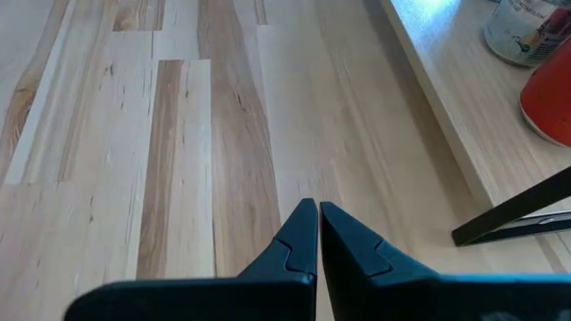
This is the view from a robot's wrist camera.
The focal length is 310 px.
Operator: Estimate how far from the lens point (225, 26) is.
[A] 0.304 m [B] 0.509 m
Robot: A
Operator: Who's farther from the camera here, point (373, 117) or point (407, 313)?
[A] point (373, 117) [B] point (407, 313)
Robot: A
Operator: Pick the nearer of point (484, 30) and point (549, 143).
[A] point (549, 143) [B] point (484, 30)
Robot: A
